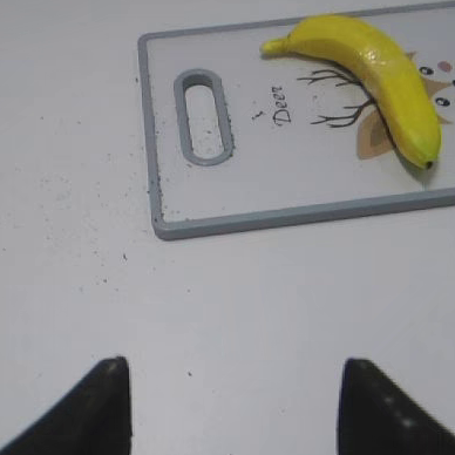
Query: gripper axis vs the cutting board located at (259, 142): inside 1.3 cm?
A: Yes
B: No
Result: B: No
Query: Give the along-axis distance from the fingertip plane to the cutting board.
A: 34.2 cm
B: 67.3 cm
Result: A: 34.2 cm
